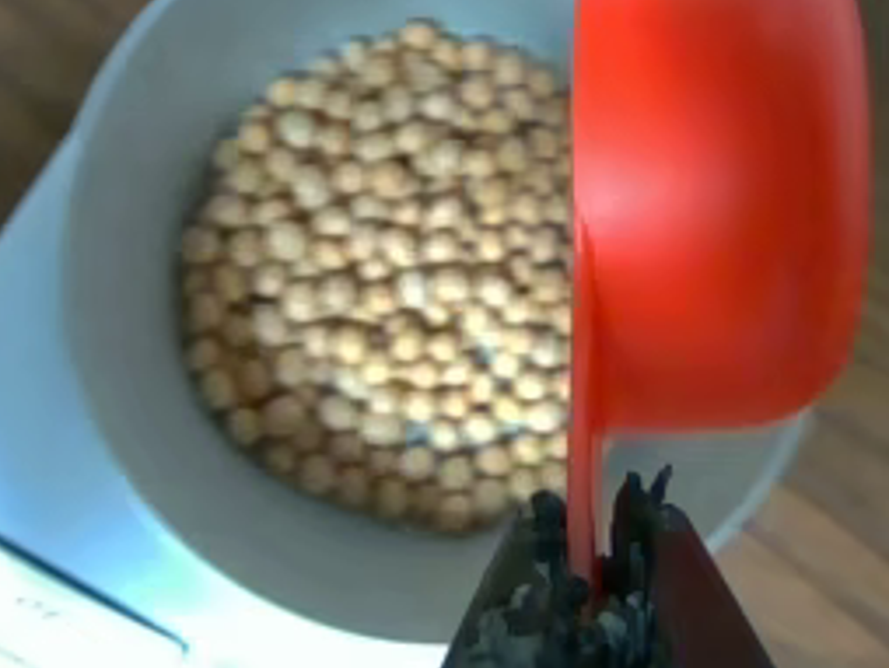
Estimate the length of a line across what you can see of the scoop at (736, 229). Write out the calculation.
Real size ≈ 2.6 cm
Edges: (574, 228), (864, 231)
Size in the image = √((864 − 574)² + (231 − 228)²) = 290 px
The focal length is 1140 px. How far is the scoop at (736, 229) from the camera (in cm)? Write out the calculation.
Depth = focal length × real size / size in the image = 1140 × 2.6 / 290 = 10.2 cm
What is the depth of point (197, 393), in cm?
19.2
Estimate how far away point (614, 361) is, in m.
0.100
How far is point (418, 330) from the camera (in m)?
0.202
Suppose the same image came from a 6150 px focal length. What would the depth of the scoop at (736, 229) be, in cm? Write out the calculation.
Depth = focal length × real size / size in the image = 6150 × 2.6 / 290 = 55.1 cm
